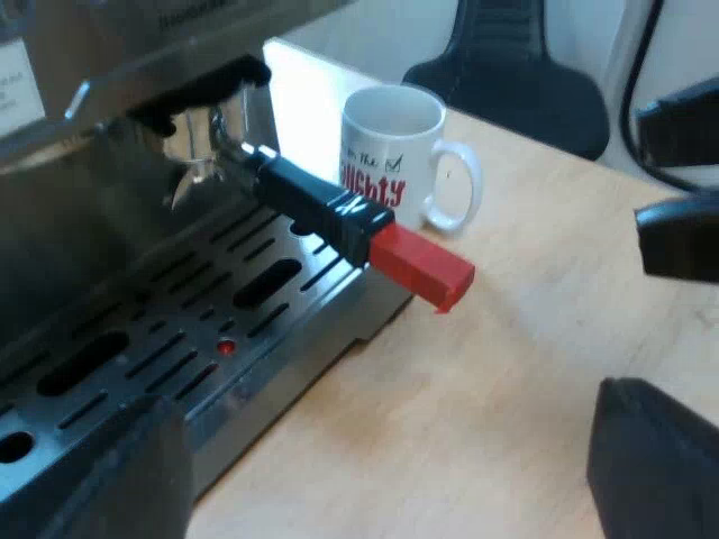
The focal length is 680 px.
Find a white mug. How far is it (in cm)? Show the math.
Pixel: (393, 122)
Opposite edges: (340, 155), (477, 160)
Size in the image = sqrt((477 - 340)^2 + (160 - 155)^2) = 137 px
Physical size ≈ 10.4 cm
Depth = focal length * physical size / size in the image = 680 * 10.4 / 137 = 51.6 cm
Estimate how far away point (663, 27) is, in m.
1.299
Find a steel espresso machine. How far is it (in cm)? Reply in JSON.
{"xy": [173, 311], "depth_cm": 40.5}
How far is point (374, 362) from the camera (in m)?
0.460
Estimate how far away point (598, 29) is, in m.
1.305
